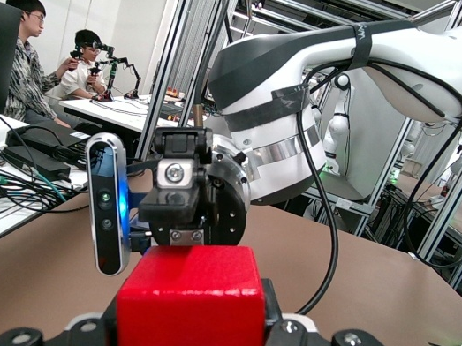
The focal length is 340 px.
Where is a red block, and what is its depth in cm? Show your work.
Location: (192, 304)
Endpoints: (117, 310), (264, 310)
Apparent size = 264 − 117 = 147 px
True size ≈ 4.8 cm
Depth = focal length × true size ÷ apparent size = 340 × 4.8 ÷ 147 = 11.1 cm
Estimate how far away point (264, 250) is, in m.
0.994
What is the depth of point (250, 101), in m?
0.367
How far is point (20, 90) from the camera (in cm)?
217.4
